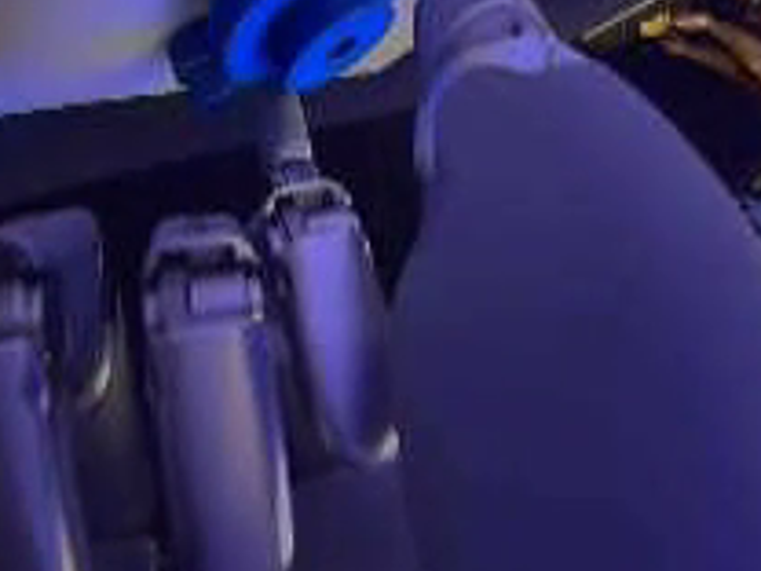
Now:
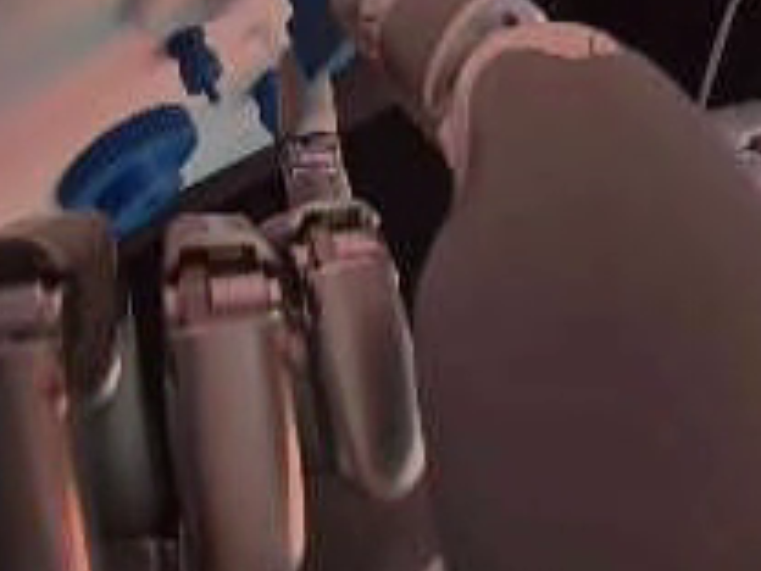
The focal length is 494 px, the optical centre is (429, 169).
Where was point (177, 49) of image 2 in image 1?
out of view
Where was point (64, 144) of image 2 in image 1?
out of view
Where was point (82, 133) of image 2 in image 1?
out of view
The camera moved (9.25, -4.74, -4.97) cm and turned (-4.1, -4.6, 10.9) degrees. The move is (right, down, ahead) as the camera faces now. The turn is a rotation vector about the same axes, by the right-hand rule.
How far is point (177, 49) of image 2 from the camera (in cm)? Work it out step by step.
In image 1: out of view, so can't triangulate
Estimated depth: about 14.5 cm
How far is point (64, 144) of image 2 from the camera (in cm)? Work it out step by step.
In image 1: out of view, so can't triangulate
Estimated depth: about 14.0 cm
